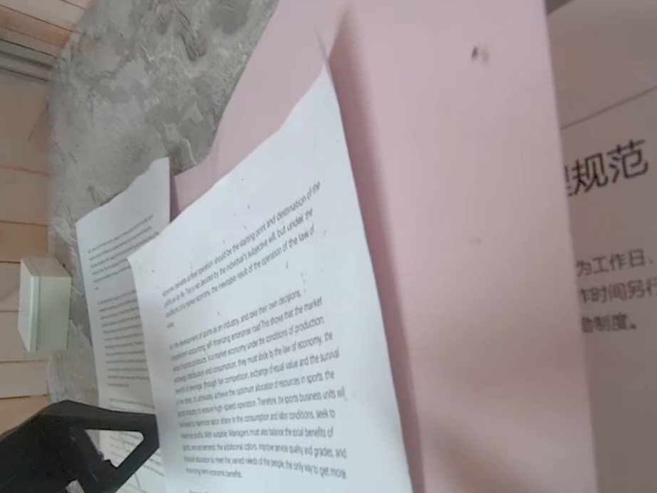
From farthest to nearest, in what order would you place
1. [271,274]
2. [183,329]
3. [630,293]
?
[183,329], [271,274], [630,293]

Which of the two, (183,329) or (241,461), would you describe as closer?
(241,461)

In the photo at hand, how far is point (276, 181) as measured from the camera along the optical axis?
0.199 meters

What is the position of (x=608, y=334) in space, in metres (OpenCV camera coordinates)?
(0.071, 0.021, 0.119)

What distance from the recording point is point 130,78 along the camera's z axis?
428 millimetres

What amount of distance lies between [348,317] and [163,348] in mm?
191

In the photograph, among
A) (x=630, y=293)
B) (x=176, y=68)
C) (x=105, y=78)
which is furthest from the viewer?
(x=105, y=78)

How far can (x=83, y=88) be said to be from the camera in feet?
1.787

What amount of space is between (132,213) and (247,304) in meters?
0.210

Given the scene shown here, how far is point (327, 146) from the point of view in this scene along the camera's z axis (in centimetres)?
16.4

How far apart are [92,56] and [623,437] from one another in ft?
1.846

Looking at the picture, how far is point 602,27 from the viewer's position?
0.129 meters

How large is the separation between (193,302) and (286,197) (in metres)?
0.110

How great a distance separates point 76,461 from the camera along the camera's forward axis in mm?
269

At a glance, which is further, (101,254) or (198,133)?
(101,254)

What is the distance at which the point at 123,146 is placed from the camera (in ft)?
1.423

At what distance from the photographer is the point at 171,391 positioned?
0.285 m

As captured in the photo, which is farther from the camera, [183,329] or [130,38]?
[130,38]

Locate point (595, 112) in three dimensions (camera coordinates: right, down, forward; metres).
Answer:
(0.069, -0.032, 0.128)

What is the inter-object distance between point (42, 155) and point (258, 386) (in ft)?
2.315

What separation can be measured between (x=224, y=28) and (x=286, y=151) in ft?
0.437

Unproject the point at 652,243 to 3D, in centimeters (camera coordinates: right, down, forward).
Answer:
(7.8, 0.0, 11.4)

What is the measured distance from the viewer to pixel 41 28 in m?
0.669
